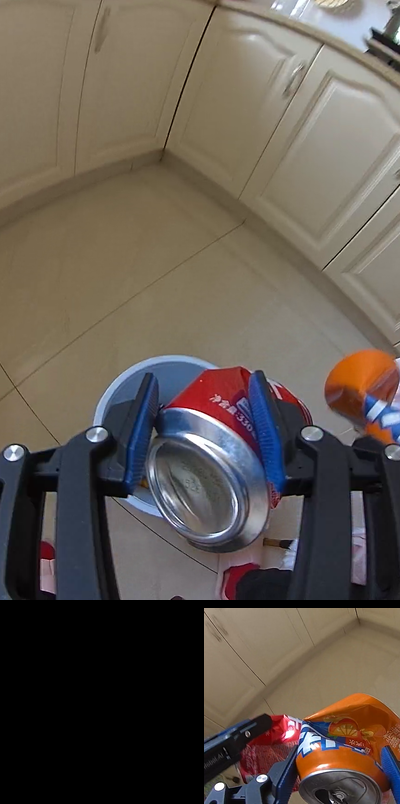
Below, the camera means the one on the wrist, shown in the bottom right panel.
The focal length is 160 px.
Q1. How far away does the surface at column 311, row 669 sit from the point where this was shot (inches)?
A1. 41.1 inches.

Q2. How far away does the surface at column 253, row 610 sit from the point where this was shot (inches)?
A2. 27.5 inches.

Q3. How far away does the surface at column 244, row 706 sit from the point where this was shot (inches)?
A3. 40.3 inches.

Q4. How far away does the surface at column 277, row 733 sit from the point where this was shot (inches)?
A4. 6.8 inches.

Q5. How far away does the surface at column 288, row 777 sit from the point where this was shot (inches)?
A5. 3.6 inches.

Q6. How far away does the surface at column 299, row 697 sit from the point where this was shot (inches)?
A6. 37.5 inches.

